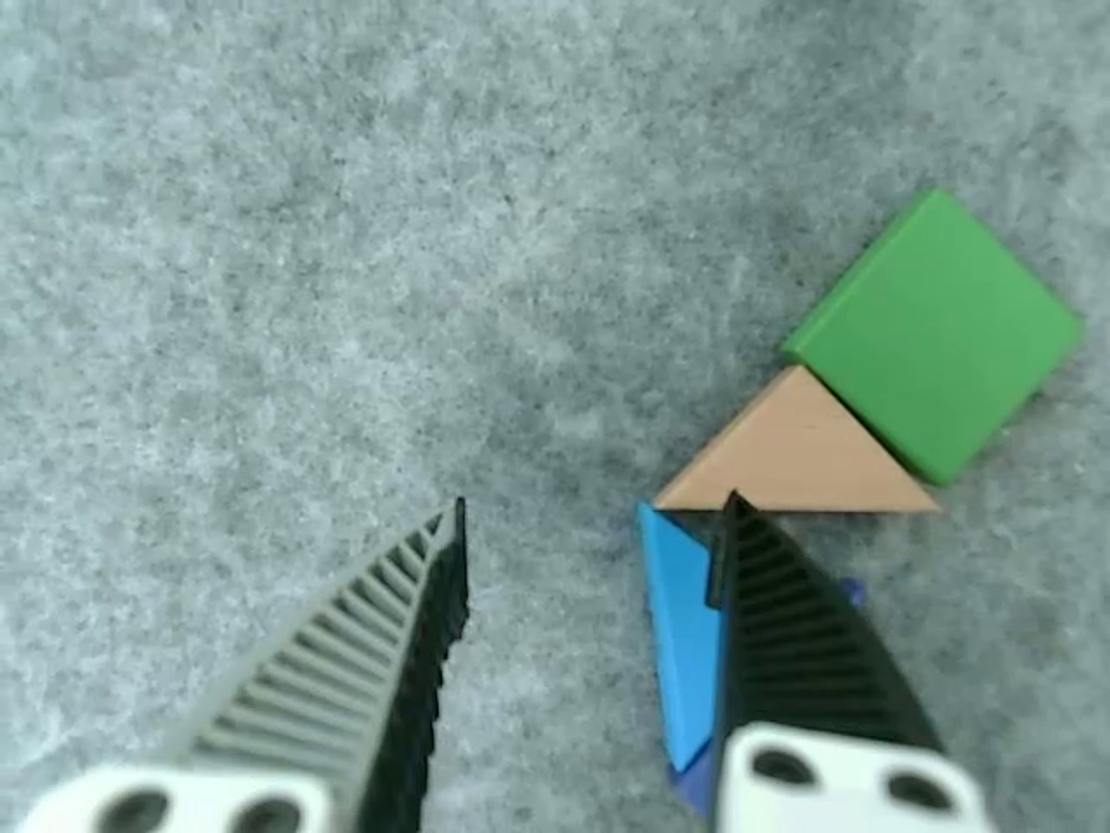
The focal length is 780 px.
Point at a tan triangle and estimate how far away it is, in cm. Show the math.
Pixel: (798, 460)
Endpoints: (795, 510), (796, 364)
Span in the image = √((796 - 795)² + (510 - 364)²) = 146 px
Real span ≈ 2.4 cm
Distance from the camera = focal length × real span / span in the image = 780 × 2.4 / 146 = 12.8 cm
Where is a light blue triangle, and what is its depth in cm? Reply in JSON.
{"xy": [680, 608], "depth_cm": 13.4}
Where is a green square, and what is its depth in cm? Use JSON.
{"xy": [937, 330], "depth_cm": 12.7}
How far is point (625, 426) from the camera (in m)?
0.138
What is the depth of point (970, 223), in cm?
12.5
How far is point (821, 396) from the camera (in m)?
0.128
